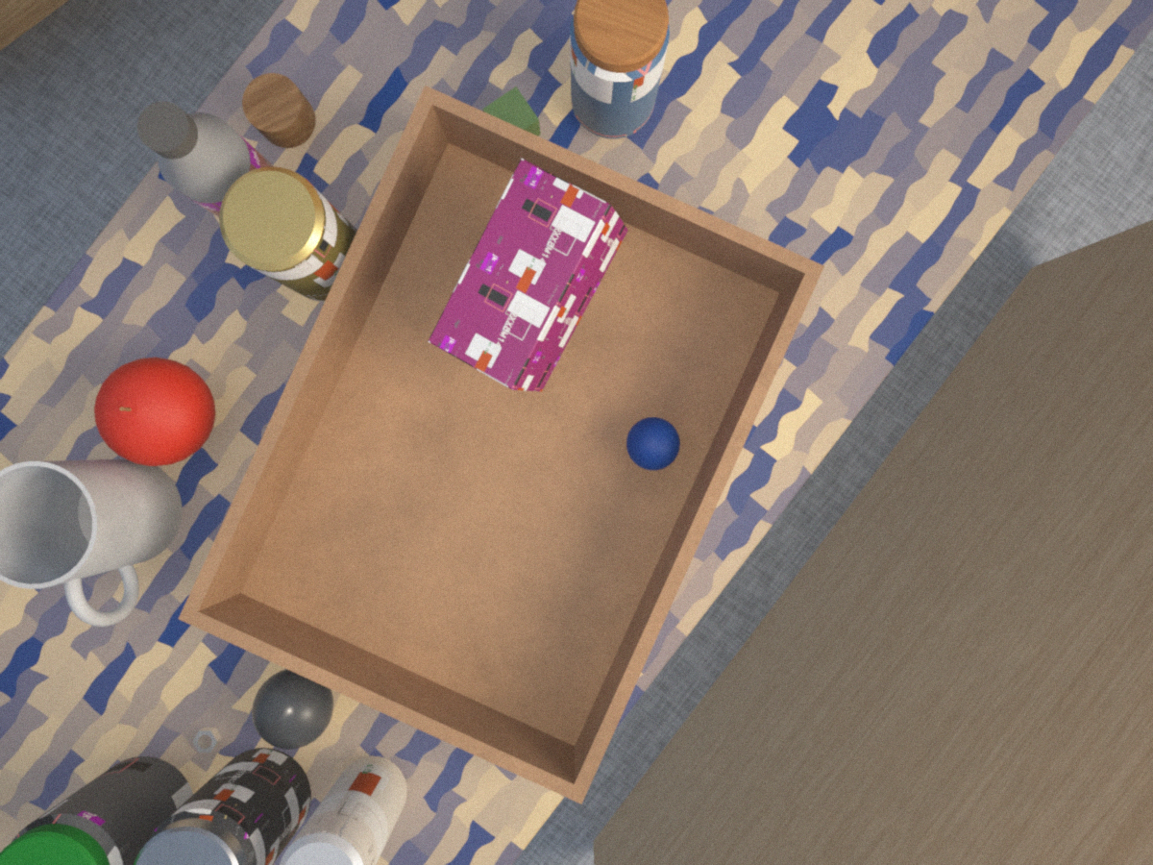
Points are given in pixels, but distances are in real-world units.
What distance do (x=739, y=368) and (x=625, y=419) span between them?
95mm

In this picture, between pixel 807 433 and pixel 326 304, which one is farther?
pixel 807 433

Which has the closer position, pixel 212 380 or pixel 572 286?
pixel 572 286

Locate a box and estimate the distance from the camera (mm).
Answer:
(529, 279), 508 mm

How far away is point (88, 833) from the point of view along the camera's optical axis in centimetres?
52.7

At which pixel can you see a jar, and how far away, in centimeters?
(617,62), 52.0 centimeters

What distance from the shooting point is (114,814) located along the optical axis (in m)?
0.549

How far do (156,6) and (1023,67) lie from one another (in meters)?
1.566

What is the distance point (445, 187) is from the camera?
2.105ft

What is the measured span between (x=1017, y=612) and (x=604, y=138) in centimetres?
64.8

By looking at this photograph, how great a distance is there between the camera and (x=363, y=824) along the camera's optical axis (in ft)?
1.754

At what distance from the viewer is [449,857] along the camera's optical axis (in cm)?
63.5

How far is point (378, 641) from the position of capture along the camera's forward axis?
0.635 m

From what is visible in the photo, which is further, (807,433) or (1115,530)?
(1115,530)

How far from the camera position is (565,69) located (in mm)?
646

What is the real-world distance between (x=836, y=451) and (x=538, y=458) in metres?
1.060

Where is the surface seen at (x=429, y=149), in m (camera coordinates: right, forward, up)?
(-0.107, 0.607, 0.206)

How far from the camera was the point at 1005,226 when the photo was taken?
157.0 centimetres

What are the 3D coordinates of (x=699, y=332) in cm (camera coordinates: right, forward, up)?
(9.4, 63.9, 7.7)
